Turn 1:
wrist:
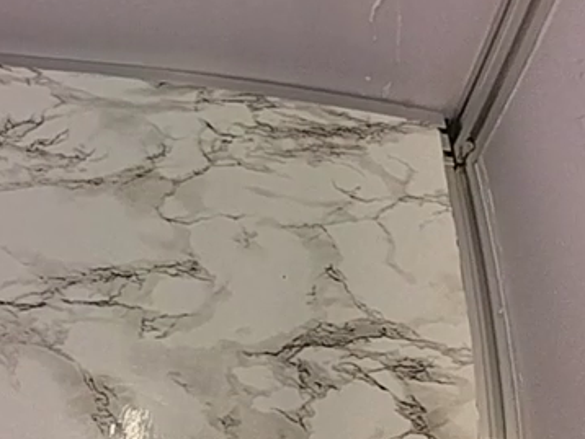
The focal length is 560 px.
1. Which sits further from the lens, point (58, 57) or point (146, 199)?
point (58, 57)
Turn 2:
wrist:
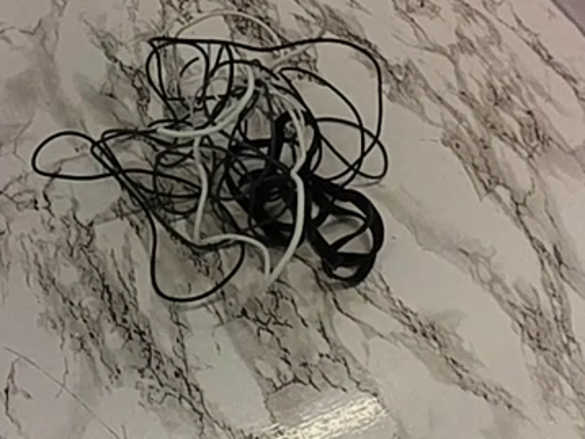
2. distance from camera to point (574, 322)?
roughly 30.6 centimeters
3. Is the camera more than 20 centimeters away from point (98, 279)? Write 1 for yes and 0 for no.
1
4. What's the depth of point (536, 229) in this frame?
roughly 33.3 centimeters
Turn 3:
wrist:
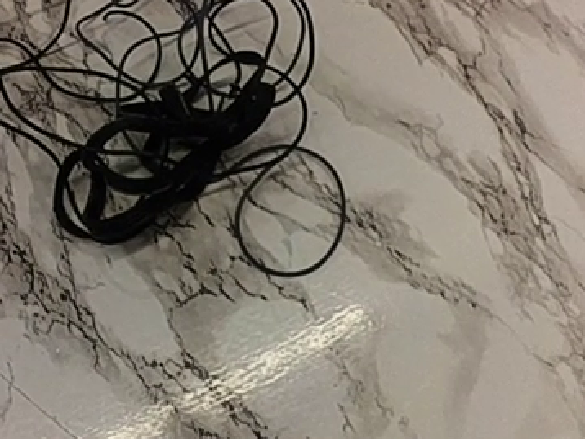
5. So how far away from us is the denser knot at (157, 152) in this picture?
roughly 23.4 centimeters
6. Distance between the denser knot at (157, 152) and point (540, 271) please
roughly 18.3 centimeters
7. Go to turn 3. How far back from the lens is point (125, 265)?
roughly 21.8 centimeters
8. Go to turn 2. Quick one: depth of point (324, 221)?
roughly 30.3 centimeters
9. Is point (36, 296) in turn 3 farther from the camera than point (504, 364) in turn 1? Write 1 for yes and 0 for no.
0
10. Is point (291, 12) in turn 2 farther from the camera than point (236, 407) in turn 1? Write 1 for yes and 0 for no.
1
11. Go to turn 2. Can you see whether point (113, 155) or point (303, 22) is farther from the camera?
point (303, 22)
